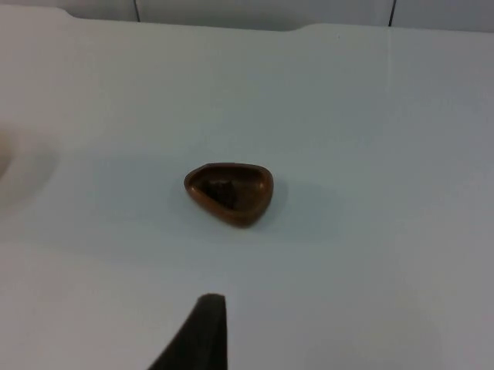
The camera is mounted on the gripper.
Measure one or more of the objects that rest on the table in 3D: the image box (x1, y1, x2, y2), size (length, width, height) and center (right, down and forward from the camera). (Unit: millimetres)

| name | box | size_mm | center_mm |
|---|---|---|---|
| brown wooden bowl | [184, 163, 273, 227] | [91, 70, 23] | [-20, 10, 493] |

